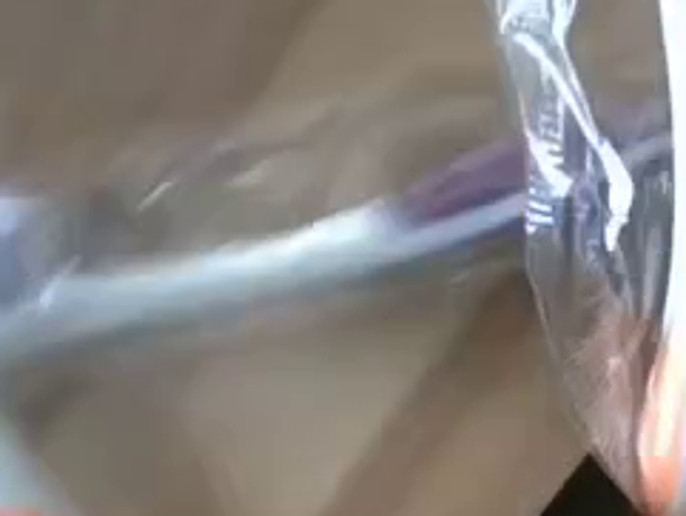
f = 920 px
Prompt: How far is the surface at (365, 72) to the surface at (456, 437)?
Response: 44mm

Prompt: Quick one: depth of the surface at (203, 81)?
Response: 98mm

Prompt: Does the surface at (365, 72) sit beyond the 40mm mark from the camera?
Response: yep

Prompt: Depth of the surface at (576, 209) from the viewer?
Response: 94mm

